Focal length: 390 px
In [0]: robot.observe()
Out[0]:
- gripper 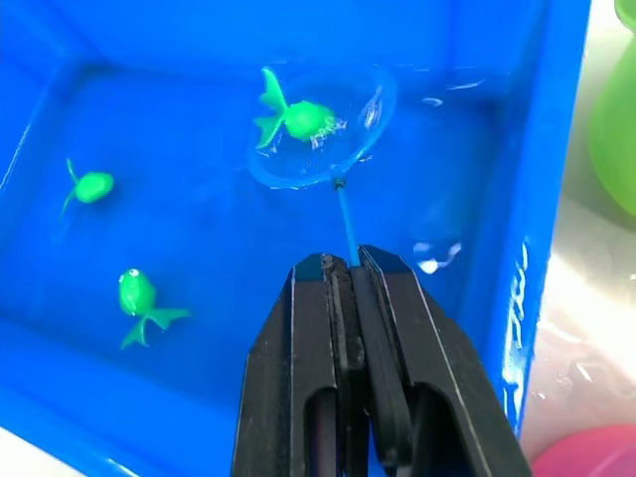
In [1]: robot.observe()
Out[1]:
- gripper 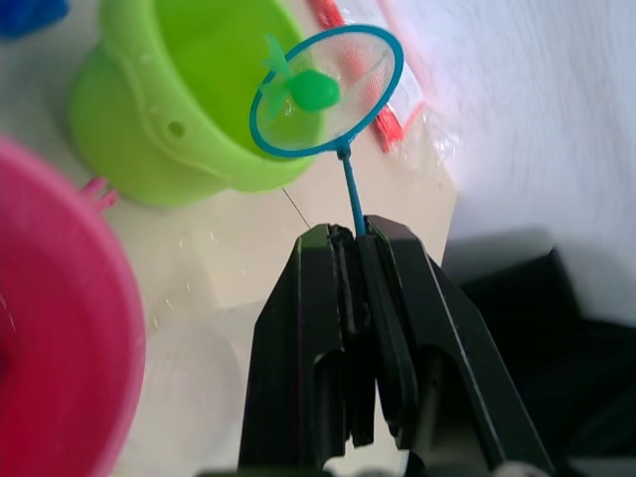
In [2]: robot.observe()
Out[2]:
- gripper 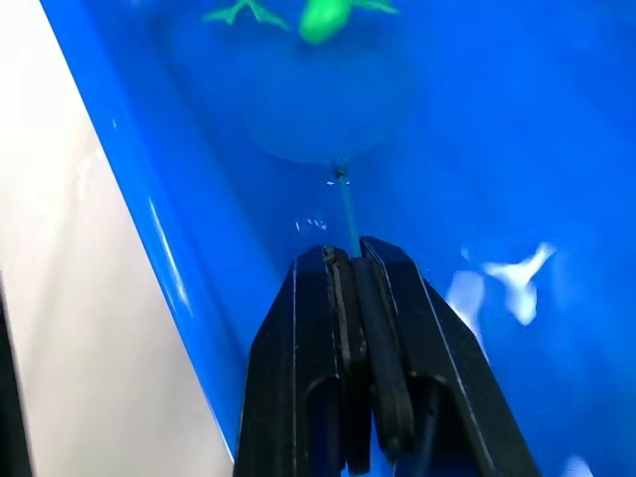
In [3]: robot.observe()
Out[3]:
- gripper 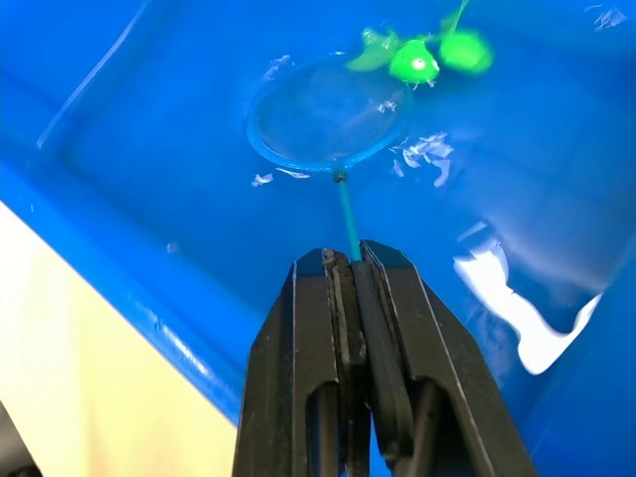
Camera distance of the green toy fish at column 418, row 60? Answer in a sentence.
I'd say 15.9cm.
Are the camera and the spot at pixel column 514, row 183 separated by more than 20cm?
No
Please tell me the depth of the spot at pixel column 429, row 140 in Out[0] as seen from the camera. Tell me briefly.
Somewhere near 17.8cm.
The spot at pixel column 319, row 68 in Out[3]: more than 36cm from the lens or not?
No
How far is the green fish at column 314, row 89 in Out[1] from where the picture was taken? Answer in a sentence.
It's roughly 16.9cm from the lens.
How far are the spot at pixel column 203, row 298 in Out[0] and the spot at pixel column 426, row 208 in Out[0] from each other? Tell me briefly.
Just about 11.2cm.
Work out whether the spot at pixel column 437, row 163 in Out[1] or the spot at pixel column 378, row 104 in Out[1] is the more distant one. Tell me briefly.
The spot at pixel column 437, row 163 in Out[1].
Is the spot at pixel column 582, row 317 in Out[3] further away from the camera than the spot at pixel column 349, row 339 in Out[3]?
Yes
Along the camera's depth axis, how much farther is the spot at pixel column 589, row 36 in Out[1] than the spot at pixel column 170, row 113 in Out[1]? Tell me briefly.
About 37.1cm further away.
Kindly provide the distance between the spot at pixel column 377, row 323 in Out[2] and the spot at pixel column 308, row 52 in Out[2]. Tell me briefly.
Estimated: 13.1cm.
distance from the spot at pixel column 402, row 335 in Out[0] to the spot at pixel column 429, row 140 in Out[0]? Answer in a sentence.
It's about 13.6cm.
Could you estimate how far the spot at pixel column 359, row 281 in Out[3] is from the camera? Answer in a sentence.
That's 7.3cm.
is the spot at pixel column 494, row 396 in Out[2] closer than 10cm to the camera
Yes
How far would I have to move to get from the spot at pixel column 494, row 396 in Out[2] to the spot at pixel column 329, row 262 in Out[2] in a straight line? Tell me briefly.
roughly 3.7cm
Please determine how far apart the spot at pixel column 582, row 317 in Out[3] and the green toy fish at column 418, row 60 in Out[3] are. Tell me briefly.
Estimated: 11.5cm.
